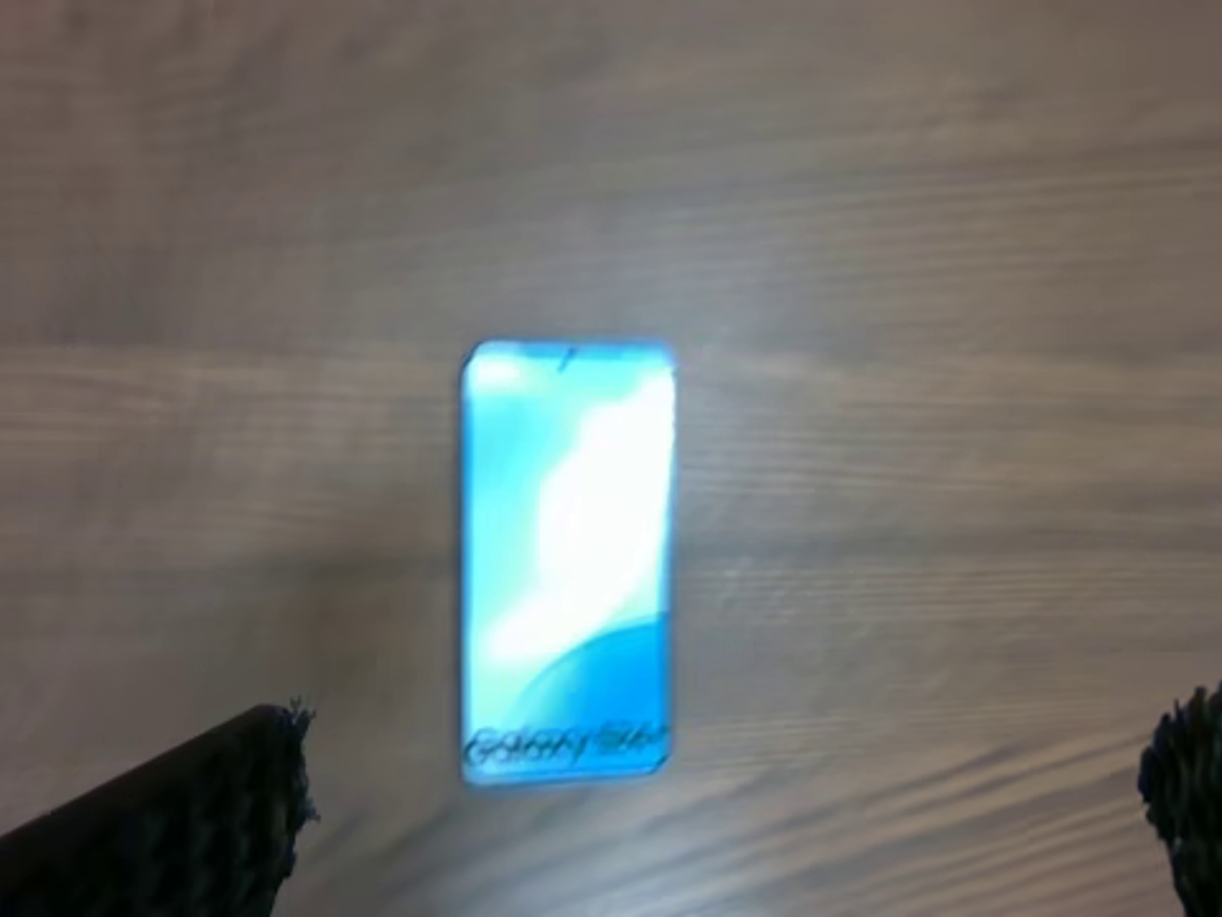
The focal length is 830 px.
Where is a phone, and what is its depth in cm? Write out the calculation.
Position in the image: (568, 403)
Endpoints: (567, 342), (567, 778)
Size in pixels = 778 - 342 = 436 px
True size ~ 16.2 cm
Depth = focal length * true size / size in pixels = 830 * 16.2 / 436 = 30.8 cm
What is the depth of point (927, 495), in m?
0.349
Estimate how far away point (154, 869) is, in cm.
6.5
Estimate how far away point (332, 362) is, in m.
0.298
